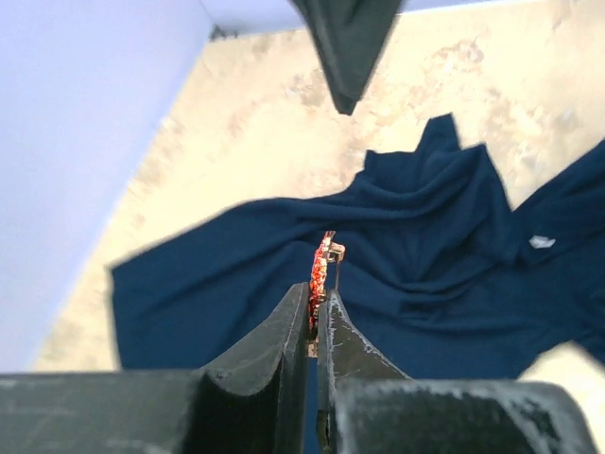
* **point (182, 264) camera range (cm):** 56.2
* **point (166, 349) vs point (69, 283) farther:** point (69, 283)
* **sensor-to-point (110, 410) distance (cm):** 3.3
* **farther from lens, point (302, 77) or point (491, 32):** point (302, 77)
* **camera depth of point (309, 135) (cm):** 58.5
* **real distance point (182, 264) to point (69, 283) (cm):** 21.1
